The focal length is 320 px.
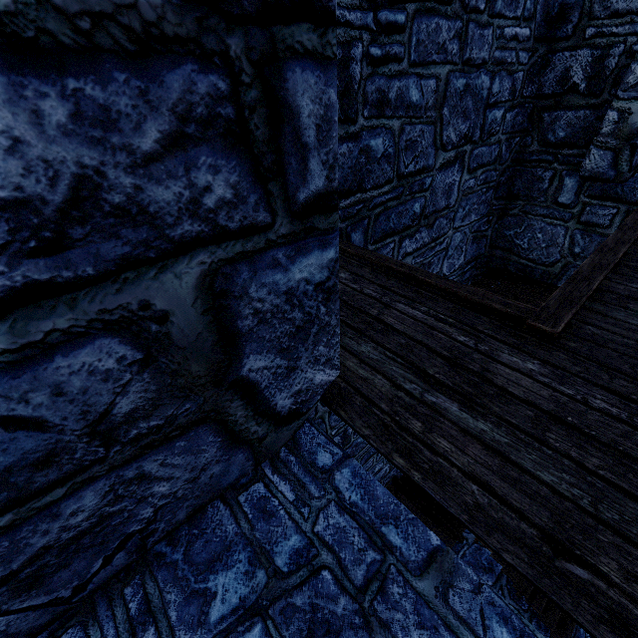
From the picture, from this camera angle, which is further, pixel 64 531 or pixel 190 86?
pixel 64 531

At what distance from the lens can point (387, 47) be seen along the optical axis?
287 centimetres

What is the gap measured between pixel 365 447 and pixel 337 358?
5.72 metres

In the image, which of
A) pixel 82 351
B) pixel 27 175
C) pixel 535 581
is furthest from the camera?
pixel 535 581

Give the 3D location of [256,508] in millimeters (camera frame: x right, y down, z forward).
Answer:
(-247, 753, 1265)

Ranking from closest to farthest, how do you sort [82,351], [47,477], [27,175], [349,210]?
[27,175] → [82,351] → [47,477] → [349,210]

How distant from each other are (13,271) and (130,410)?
43 centimetres

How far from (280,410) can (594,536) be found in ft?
3.98

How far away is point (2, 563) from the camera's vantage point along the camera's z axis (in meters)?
0.80

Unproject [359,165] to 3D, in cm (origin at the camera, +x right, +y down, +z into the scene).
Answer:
(41, -155, 324)

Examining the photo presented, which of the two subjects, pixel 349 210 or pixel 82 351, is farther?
pixel 349 210

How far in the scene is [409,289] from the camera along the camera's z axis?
98.7 inches

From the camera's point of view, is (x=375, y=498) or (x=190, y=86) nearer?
(x=190, y=86)

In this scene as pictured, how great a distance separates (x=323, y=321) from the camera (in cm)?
127

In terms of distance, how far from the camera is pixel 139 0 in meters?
0.55

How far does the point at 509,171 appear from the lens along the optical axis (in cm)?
552

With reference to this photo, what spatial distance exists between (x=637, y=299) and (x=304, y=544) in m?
2.76

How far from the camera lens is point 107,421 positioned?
83 cm

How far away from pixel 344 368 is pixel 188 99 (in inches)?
57.2

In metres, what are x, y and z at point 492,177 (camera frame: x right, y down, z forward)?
(2.92, -2.37, 5.36)

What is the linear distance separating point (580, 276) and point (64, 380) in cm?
314

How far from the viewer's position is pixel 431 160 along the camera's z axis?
401 cm

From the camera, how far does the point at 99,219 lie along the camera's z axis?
640 mm
